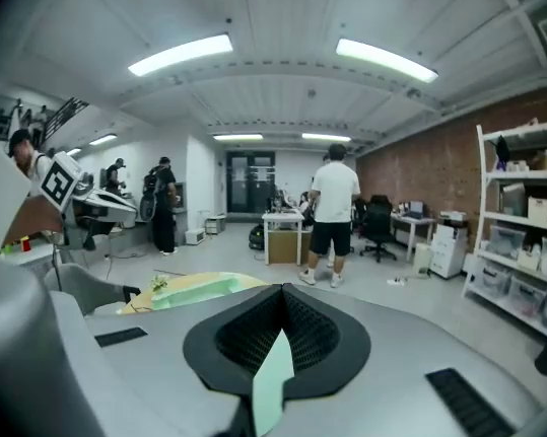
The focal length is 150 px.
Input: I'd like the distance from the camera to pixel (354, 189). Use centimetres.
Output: around 159 cm
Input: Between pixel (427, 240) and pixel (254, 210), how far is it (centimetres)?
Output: around 509 cm
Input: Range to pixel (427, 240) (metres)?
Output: around 2.05 m
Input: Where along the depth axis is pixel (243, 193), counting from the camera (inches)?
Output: around 218 in
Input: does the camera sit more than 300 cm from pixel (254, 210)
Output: yes
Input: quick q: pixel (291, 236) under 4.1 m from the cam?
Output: yes
